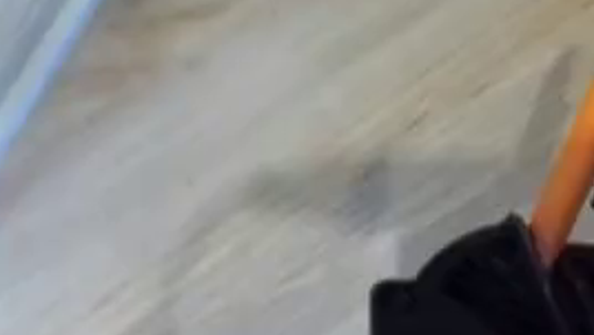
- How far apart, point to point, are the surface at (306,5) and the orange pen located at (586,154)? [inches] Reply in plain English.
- The orange pen located at (586,154) lies at a distance from the surface at (306,5) of about 7.8 in.
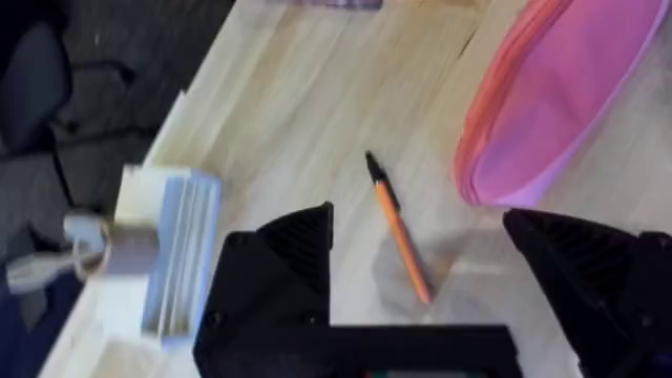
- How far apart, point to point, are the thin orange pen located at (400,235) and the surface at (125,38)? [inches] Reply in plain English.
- The surface at (125,38) lies at a distance from the thin orange pen located at (400,235) of about 89.8 in.
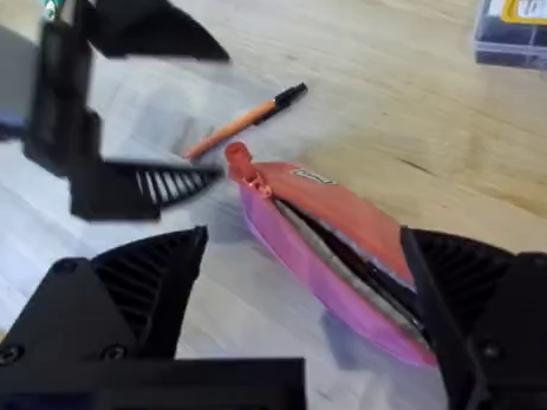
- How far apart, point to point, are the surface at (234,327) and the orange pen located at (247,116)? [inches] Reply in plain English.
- The orange pen located at (247,116) lies at a distance from the surface at (234,327) of about 8.3 in.
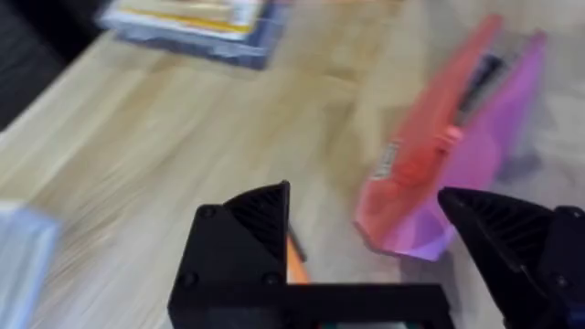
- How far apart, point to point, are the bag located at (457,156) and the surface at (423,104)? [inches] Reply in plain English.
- The surface at (423,104) lies at a distance from the bag located at (457,156) of about 1.9 in.
